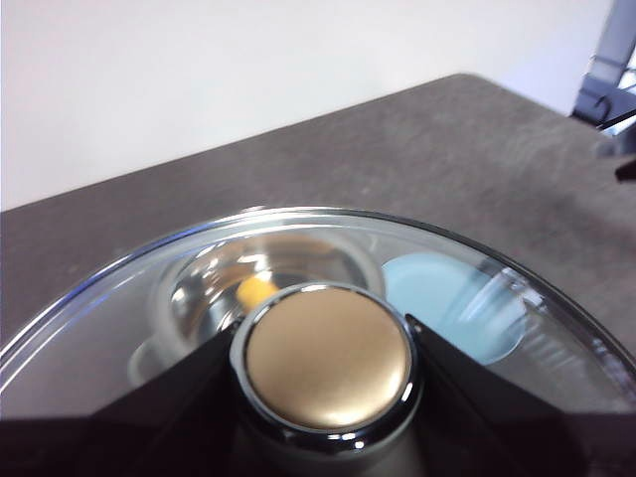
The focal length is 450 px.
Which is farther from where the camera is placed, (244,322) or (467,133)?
(467,133)

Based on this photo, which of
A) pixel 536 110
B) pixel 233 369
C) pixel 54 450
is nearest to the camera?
pixel 54 450

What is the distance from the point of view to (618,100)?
5.943 feet

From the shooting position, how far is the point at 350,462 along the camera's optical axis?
0.276 ft

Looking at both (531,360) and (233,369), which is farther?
(531,360)

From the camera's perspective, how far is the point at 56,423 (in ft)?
0.206

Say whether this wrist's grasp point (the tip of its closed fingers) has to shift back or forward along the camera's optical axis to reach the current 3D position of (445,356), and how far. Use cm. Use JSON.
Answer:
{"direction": "back", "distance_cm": 3.0}

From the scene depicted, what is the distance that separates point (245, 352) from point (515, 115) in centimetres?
105.8

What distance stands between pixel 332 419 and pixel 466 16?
119.6 centimetres

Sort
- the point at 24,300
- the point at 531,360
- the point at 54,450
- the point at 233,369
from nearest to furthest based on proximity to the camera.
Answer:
the point at 54,450
the point at 233,369
the point at 531,360
the point at 24,300

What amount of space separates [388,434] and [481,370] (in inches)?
1.00

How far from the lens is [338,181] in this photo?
0.823 meters

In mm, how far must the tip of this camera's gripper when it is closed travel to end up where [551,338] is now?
95

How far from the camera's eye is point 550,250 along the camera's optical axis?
690mm

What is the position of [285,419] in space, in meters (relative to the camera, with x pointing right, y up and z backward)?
(-0.008, -0.034, -0.085)

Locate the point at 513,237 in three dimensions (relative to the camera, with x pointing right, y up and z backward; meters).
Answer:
(0.295, 0.003, -0.713)

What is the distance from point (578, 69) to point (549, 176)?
3.050ft

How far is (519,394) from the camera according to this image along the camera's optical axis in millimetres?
87

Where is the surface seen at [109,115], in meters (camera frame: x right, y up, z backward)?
(-0.362, 0.207, -0.761)

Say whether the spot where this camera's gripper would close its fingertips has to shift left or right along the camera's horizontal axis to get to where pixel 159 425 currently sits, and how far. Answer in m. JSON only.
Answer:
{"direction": "left", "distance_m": 0.028}

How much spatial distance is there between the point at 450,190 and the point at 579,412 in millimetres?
678

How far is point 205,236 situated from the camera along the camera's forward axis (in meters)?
0.212

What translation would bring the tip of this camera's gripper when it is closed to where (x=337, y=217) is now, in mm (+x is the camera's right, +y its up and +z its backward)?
(6, 38, -95)

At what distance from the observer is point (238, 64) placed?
83.3 centimetres

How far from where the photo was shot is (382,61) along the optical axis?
101.6 centimetres

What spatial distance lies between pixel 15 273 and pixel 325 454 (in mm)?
724

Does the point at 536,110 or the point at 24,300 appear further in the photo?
the point at 536,110
